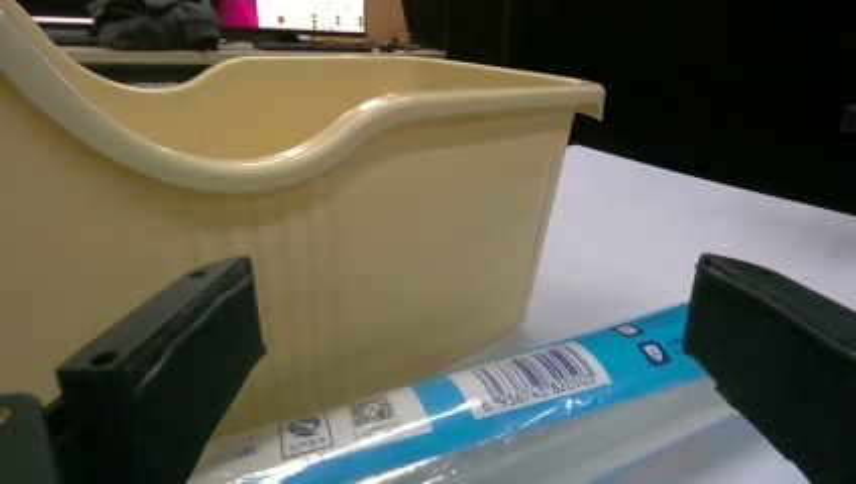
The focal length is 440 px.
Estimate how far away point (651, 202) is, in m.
0.498
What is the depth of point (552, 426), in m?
0.163
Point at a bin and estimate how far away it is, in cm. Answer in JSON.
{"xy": [354, 168], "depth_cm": 15.5}
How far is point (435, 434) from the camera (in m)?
0.150
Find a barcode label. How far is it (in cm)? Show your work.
Location: (560, 370)
Opposite edges: (524, 355), (537, 402)
Size in pixels = √((537 − 524)² + (402 − 355)²) = 49 px
Physical size ≈ 1.9 cm
Distance = focal length × physical size / size in pixels = 440 × 1.9 / 49 = 17.1 cm
